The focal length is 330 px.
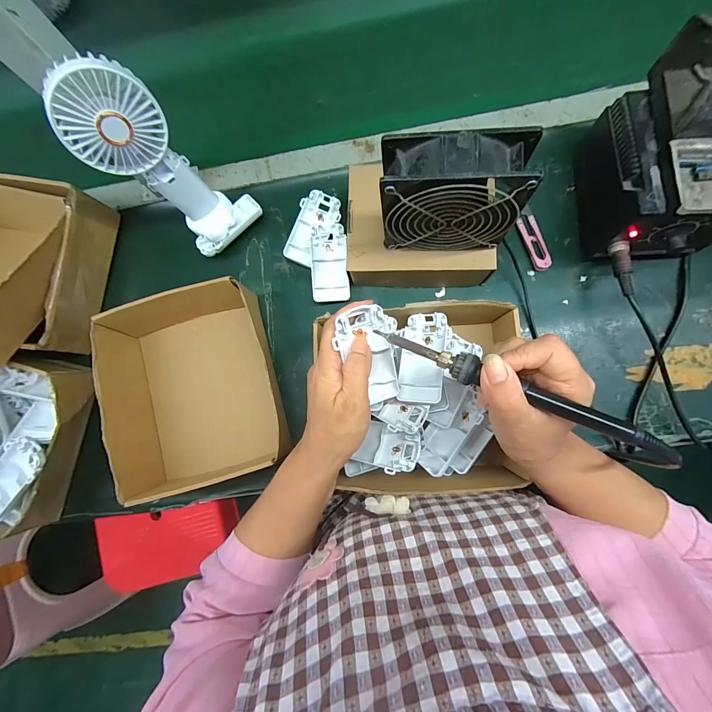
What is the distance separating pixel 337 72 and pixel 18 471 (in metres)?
0.687

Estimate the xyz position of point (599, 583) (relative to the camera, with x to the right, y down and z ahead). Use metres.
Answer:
(0.154, 0.144, 0.207)

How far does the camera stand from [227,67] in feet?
1.557

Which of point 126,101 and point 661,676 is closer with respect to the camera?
point 661,676

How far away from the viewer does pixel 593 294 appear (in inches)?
15.60

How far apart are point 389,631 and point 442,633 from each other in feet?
0.106

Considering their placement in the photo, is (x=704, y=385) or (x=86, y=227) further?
(x=86, y=227)

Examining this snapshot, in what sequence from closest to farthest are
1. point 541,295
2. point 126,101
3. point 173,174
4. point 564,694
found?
point 564,694 → point 126,101 → point 173,174 → point 541,295

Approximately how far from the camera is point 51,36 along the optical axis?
26.9cm

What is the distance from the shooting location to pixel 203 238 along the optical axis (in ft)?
1.401

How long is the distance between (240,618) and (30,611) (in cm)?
91.7

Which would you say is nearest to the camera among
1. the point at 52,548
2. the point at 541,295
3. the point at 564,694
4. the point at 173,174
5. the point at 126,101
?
the point at 564,694

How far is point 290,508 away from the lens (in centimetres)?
28.5

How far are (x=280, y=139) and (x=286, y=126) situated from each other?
0.021 m

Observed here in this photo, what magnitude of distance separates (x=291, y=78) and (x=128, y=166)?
1.051ft

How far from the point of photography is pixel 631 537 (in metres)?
0.222

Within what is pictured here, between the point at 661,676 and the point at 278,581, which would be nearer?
the point at 661,676

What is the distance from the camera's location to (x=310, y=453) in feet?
0.928

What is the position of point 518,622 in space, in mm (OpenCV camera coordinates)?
(94, 154, 190)

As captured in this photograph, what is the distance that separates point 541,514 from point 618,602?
6.5 cm

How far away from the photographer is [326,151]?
43.7cm

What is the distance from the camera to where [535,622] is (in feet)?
0.619

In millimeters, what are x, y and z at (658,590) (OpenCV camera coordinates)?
(181, 140, 196)
